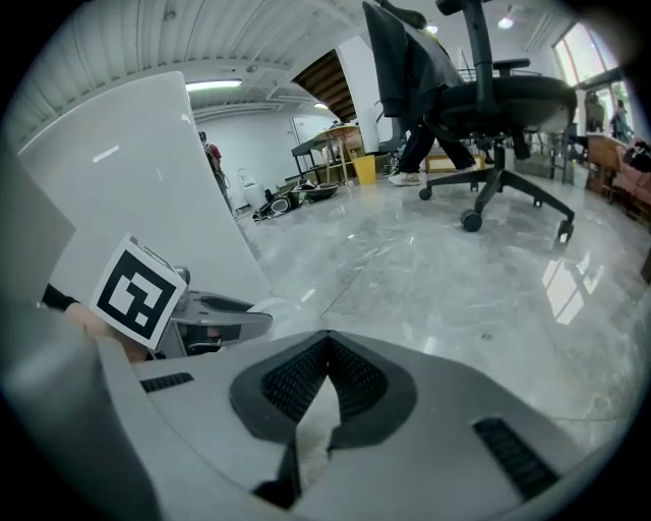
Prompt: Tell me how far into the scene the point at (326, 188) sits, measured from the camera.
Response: 47.2 inches

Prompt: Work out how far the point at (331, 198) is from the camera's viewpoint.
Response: 48.8 inches

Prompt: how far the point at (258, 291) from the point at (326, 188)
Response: 42.2 inches

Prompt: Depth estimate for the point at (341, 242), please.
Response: 19.9 inches

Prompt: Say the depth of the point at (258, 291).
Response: 14.2 inches

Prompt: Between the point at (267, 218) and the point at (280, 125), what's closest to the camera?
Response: the point at (267, 218)

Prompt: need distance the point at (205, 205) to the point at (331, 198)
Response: 43.4 inches

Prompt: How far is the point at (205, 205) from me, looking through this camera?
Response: 9.5 inches

